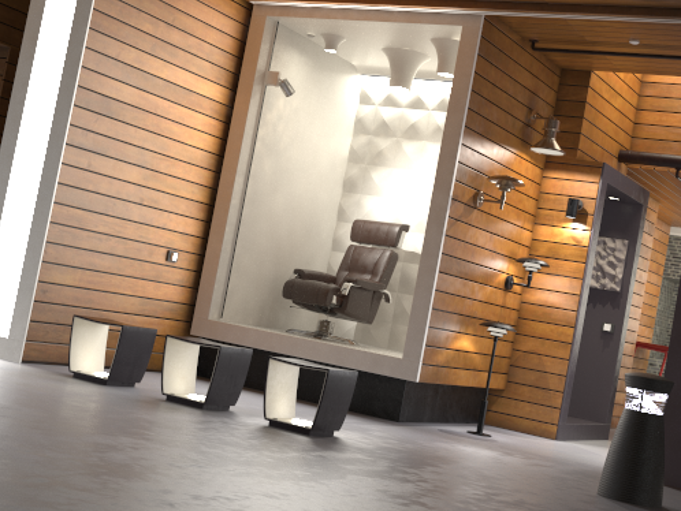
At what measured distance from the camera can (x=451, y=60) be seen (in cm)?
930

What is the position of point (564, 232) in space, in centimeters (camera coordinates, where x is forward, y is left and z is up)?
(1000, -186, 19)

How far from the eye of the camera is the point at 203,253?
31.6 feet

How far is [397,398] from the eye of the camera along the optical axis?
29.0 ft

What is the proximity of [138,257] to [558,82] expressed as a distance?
12.6 ft

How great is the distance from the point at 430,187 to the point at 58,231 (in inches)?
142

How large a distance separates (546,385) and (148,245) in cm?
343

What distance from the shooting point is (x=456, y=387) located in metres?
9.62

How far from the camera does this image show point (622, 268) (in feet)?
36.1

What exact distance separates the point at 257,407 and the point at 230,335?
4.91 ft

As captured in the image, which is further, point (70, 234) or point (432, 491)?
point (70, 234)

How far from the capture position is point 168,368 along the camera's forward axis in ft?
24.4

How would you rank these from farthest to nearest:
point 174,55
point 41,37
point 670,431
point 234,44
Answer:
point 234,44, point 174,55, point 41,37, point 670,431

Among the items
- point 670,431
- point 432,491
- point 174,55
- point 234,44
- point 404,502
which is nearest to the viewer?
point 404,502

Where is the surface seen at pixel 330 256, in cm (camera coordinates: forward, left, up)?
(1100, 9, 0)

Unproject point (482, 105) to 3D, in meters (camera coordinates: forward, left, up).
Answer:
(8.90, -1.05, 1.11)

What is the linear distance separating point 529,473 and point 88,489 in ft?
11.7

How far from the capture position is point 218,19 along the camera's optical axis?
30.8 feet

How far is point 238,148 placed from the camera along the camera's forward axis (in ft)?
31.4

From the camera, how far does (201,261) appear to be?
9.64m

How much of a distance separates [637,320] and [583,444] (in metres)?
5.00

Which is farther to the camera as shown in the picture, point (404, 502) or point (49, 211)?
point (49, 211)

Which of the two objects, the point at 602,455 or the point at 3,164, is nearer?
the point at 3,164
